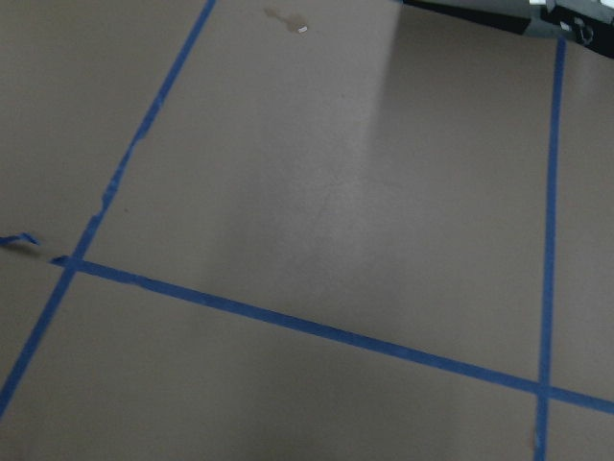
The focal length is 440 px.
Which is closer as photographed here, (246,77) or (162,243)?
(162,243)

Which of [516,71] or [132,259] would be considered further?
[516,71]

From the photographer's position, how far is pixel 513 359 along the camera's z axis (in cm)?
36.9

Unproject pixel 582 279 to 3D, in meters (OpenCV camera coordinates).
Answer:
(0.251, 0.047, 0.405)

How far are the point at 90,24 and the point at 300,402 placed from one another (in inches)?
17.07

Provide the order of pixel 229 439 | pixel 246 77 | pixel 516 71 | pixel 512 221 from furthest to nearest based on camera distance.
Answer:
pixel 516 71
pixel 246 77
pixel 512 221
pixel 229 439

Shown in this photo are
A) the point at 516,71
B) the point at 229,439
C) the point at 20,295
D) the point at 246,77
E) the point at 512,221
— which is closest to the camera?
the point at 229,439

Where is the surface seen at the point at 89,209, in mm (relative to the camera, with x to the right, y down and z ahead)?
(-190, -17, 385)

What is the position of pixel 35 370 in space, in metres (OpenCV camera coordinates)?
(-0.203, 0.106, 0.331)

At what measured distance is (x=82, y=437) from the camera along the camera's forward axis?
0.316m

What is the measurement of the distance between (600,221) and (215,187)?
0.372 meters

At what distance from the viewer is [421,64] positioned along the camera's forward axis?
490 mm

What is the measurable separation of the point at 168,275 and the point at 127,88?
0.658ft

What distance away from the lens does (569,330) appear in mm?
384

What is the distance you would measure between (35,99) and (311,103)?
267 millimetres

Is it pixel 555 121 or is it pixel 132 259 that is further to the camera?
pixel 555 121

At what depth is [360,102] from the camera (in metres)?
0.461

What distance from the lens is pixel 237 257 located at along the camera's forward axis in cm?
38.1

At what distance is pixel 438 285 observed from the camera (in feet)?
1.276

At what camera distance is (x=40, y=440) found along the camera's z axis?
12.33 inches

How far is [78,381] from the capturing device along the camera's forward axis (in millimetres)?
330

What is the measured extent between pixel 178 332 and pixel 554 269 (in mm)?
336

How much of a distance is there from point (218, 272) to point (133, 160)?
0.442ft
